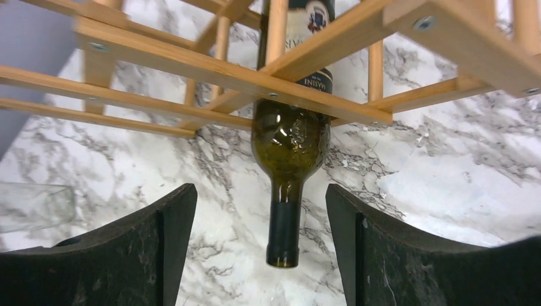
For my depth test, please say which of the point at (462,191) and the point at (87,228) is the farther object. the point at (87,228)
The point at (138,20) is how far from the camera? 43.1 cm
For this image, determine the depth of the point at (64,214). 40.0 cm
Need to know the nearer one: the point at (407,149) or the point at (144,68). the point at (407,149)
